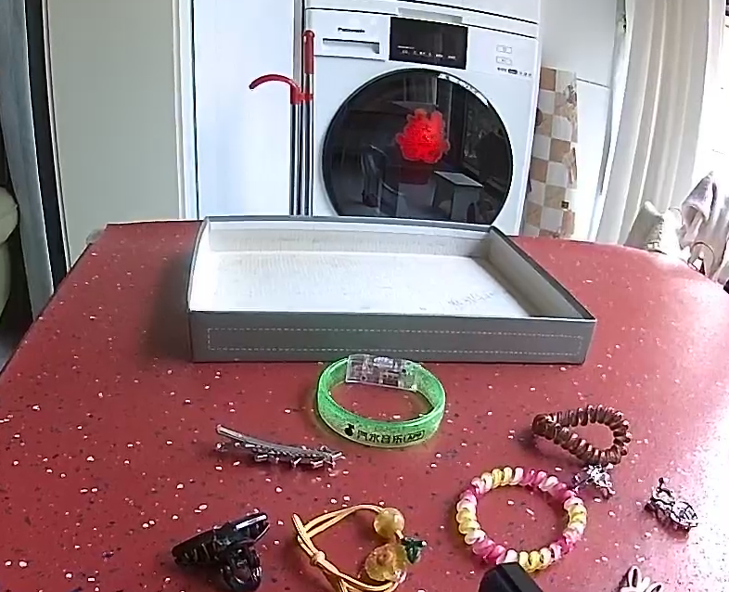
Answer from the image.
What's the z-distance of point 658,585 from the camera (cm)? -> 22.2 cm.
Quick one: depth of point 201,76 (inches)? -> 50.6 in.
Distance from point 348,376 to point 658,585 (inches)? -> 8.6 in.
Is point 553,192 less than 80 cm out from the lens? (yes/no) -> No.
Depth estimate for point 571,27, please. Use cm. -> 148.6 cm.
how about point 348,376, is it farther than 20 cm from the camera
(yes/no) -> Yes.
